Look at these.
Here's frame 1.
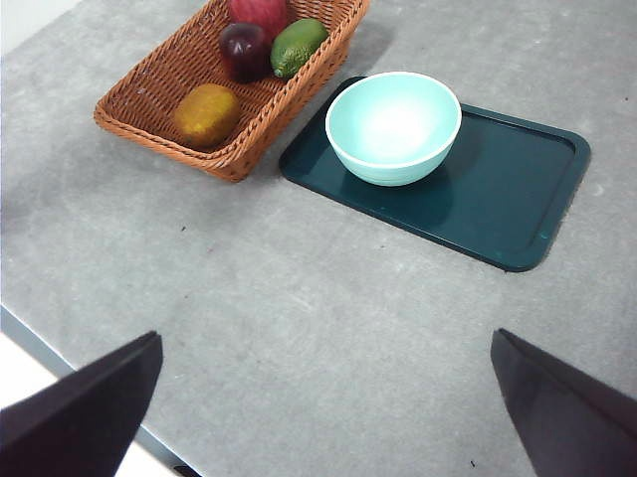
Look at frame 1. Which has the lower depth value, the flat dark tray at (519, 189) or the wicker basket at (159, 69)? the flat dark tray
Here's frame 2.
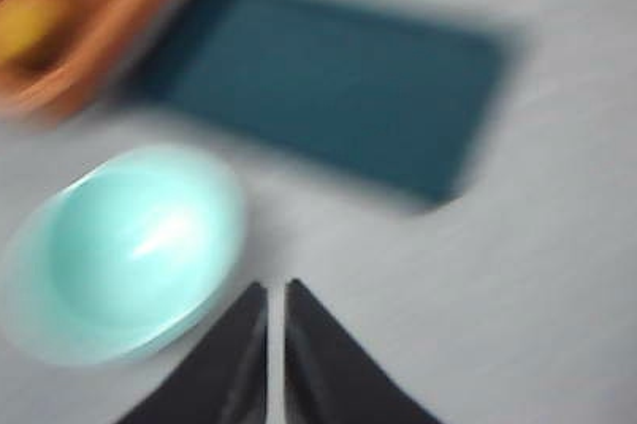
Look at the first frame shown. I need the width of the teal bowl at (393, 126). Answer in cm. 12.2 centimetres
